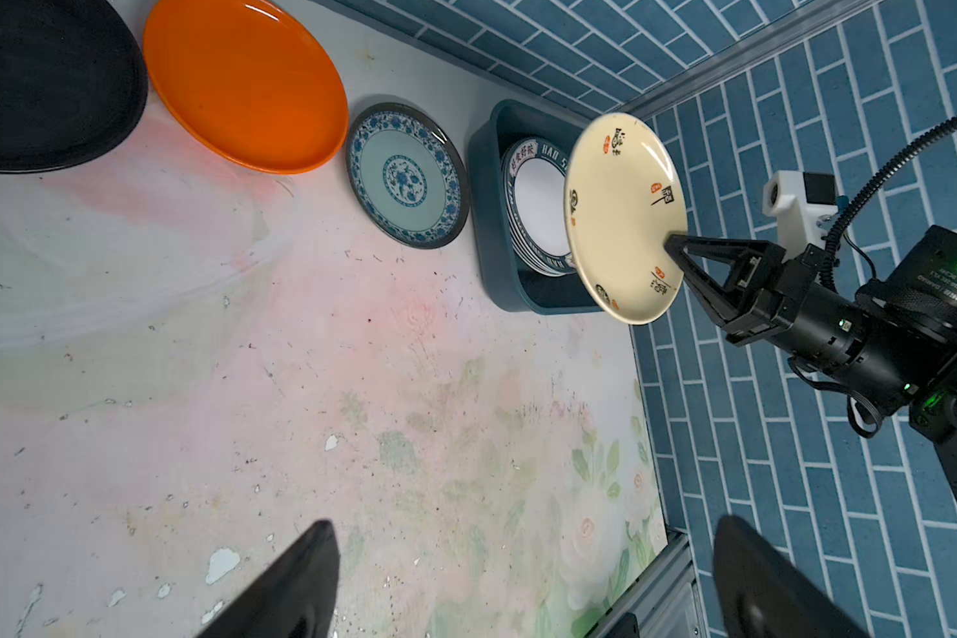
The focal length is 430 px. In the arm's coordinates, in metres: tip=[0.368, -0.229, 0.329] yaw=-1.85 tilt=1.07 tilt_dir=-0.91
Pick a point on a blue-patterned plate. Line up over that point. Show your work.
Blue-patterned plate: at (405, 165)
Where the gripper would land: (179, 474)
Error right in the image: about 0.140 m
Error up in the image: about 0.285 m
Image right, in the arm's axes = (cos(yaw), sin(yaw)) = (cos(-1.85), sin(-1.85)) = (-0.276, -0.961)
Image up, in the arm's axes = (-sin(yaw), cos(yaw)) = (0.961, -0.276)
Move = error right * image right + error up * image up = 0.140 * (-0.276, -0.961) + 0.285 * (0.961, -0.276) = (0.235, -0.213) m
New position = tip + move = (0.368, -0.229) + (0.235, -0.213) = (0.603, -0.442) m
Distance to move = sqrt(0.235^2 + (-0.213)^2) = 0.317 m
Lined up to begin with (within 0.02 m)? 0.317 >= 0.02, so no
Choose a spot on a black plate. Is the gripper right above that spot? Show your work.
Black plate: at (34, 79)
Where the gripper would land: (179, 474)
Error right in the image: about -0.120 m
Error up in the image: about 0.224 m
Image right, in the arm's axes = (cos(yaw), sin(yaw)) = (cos(-1.85), sin(-1.85)) = (-0.276, -0.961)
Image up, in the arm's axes = (-sin(yaw), cos(yaw)) = (0.961, -0.276)
Move = error right * image right + error up * image up = -0.120 * (-0.276, -0.961) + 0.224 * (0.961, -0.276) = (0.248, 0.053) m
New position = tip + move = (0.368, -0.229) + (0.248, 0.053) = (0.616, -0.176) m
Distance to move = sqrt(0.248^2 + 0.053^2) = 0.254 m
Lined up (within 0.02 m)? 0.254 >= 0.02, so no
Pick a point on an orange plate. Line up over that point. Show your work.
Orange plate: at (241, 71)
Where the gripper would land: (179, 474)
Error right in the image: about -0.019 m, ignoring height (the point only appears right of the landing spot because of the viewpoint)
Error up in the image: about 0.296 m
Image right, in the arm's axes = (cos(yaw), sin(yaw)) = (cos(-1.85), sin(-1.85)) = (-0.276, -0.961)
Image up, in the arm's axes = (-sin(yaw), cos(yaw)) = (0.961, -0.276)
Move = error right * image right + error up * image up = -0.019 * (-0.276, -0.961) + 0.296 * (0.961, -0.276) = (0.290, -0.063) m
New position = tip + move = (0.368, -0.229) + (0.290, -0.063) = (0.658, -0.292) m
Distance to move = sqrt(0.290^2 + (-0.063)^2) = 0.297 m
Lined up to begin with (within 0.02 m)? 0.297 >= 0.02, so no
